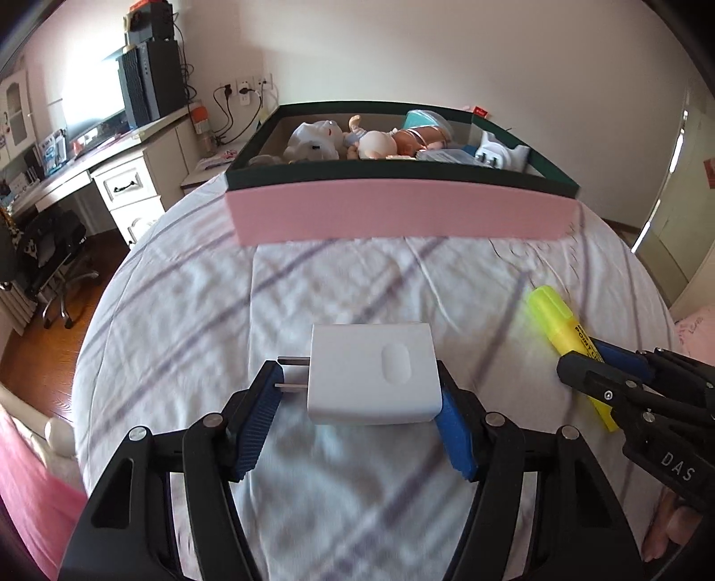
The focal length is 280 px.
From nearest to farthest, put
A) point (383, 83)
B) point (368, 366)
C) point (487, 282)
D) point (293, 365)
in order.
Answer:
point (368, 366) → point (293, 365) → point (487, 282) → point (383, 83)

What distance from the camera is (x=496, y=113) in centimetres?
109.3

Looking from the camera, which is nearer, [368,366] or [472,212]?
[368,366]

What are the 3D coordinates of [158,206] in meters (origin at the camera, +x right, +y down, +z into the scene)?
(-0.722, -0.328, 0.812)

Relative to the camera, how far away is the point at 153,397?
0.108m

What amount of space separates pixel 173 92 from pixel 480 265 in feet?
4.380

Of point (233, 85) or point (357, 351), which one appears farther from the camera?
point (233, 85)

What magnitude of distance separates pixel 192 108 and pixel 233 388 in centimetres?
135.8

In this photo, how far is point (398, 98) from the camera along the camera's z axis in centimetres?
106.4

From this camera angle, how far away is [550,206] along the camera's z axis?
0.171 m

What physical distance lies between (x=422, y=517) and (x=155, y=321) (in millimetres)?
176

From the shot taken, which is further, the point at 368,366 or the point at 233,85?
the point at 233,85

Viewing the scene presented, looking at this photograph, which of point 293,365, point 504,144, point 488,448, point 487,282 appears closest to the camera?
point 488,448

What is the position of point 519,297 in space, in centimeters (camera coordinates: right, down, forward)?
(11.0, 0.2, 15.7)

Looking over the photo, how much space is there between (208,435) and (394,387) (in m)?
0.065

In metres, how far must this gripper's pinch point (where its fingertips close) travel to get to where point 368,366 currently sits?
0.032

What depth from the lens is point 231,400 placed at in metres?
0.086

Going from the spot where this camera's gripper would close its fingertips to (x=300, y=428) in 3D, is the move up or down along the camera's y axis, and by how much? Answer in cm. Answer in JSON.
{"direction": "down", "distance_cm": 2.3}

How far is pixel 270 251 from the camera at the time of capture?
0.598 ft

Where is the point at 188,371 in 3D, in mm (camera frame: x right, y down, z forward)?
(-84, 40, 120)

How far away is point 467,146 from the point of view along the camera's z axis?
13.07 inches

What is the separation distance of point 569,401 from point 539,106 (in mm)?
1746

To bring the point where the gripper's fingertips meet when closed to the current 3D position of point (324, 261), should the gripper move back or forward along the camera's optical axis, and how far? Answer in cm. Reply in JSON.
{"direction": "forward", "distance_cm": 4.6}

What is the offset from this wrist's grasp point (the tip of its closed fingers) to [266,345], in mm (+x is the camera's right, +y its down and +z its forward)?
(-43, -9, 3)

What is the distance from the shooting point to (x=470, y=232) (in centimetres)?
19.2

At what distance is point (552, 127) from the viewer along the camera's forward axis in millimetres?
1097

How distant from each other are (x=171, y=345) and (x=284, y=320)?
6.8cm
